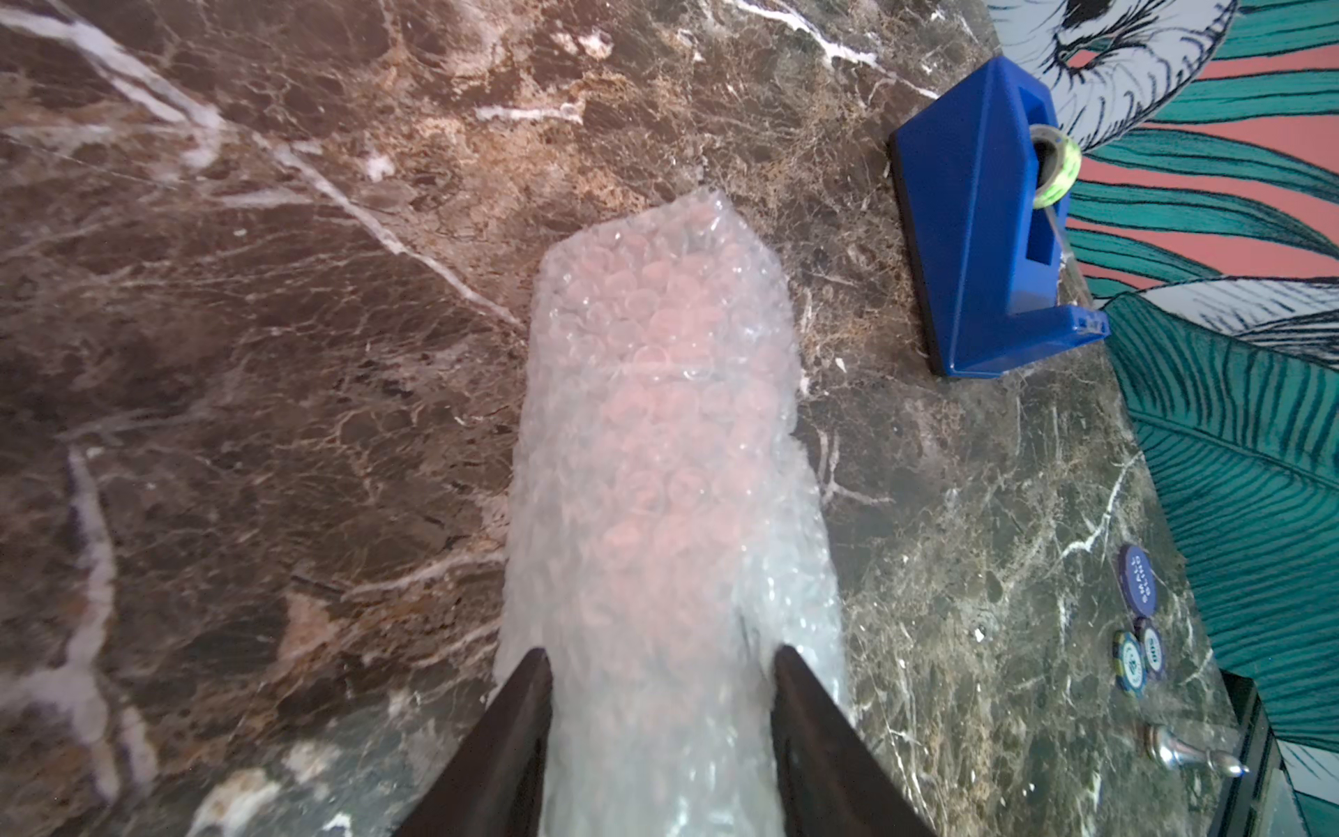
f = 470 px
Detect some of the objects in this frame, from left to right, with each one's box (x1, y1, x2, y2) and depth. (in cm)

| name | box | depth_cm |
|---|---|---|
| round bottle cap | [1113, 631, 1146, 697] | 32.0 |
| round bottle cap | [1120, 544, 1157, 618] | 35.0 |
| round bottle cap | [1135, 618, 1167, 679] | 34.3 |

